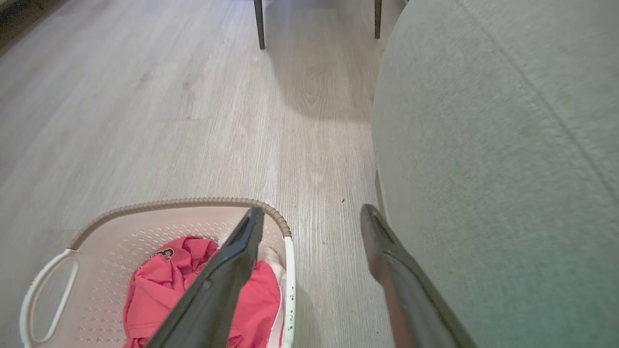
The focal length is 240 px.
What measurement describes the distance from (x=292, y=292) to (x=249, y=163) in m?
0.358

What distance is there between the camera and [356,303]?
1.181 ft

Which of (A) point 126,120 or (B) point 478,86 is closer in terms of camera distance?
(B) point 478,86

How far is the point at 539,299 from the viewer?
108 mm

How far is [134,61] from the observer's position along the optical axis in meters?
0.837

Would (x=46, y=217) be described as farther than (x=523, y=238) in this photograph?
Yes

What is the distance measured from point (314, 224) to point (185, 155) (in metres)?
0.354

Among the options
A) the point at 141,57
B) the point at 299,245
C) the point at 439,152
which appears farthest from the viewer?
the point at 141,57

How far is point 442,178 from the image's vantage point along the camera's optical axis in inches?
7.29

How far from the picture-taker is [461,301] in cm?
15.8

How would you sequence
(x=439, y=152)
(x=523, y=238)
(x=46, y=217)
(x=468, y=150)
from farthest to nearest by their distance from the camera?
(x=46, y=217), (x=439, y=152), (x=468, y=150), (x=523, y=238)

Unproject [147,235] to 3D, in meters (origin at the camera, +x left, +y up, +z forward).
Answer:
(0.242, -0.096, 0.353)

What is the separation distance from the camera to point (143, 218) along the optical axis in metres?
0.332

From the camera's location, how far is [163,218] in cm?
33.9

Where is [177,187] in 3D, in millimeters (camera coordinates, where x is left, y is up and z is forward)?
(282, -33, 511)

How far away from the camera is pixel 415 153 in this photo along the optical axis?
22.9 centimetres

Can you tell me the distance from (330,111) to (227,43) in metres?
0.517

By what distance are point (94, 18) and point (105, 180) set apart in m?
1.124

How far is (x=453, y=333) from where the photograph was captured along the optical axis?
52 millimetres

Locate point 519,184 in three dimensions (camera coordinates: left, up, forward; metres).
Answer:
(-0.117, -0.007, 0.128)

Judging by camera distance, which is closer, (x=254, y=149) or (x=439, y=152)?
(x=439, y=152)

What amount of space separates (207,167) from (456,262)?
0.502 meters

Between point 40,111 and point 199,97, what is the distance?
0.565m
